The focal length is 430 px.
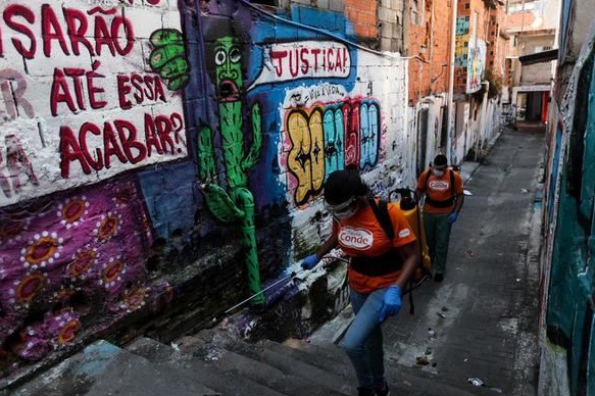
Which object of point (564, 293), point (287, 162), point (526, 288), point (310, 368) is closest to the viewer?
point (564, 293)

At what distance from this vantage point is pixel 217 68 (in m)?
3.87

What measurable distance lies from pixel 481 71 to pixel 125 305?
65.2 ft

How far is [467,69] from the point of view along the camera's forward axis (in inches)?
632

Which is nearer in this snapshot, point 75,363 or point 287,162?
point 75,363

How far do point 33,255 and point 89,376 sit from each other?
32.6 inches

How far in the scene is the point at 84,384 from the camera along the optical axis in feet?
8.60

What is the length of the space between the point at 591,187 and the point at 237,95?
3028 mm

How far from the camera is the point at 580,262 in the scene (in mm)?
1972

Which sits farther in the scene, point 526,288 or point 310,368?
point 526,288

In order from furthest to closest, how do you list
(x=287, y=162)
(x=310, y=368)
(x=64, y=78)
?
(x=287, y=162), (x=310, y=368), (x=64, y=78)

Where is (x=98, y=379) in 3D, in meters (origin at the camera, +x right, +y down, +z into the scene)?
(-1.22, 1.11, 2.65)

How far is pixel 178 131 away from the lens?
3.55 meters

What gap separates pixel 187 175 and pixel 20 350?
171 cm

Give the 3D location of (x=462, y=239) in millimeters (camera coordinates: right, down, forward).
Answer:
(3281, 820, 8690)

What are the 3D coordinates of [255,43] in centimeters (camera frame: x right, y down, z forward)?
(-42, -154, 430)

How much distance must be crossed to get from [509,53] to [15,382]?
116ft

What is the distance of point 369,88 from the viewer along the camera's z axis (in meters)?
6.81

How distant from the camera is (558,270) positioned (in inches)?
101

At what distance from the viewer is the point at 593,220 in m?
1.79

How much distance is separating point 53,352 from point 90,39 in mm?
2094

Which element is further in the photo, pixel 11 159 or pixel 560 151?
pixel 560 151

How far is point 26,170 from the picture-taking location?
2597mm
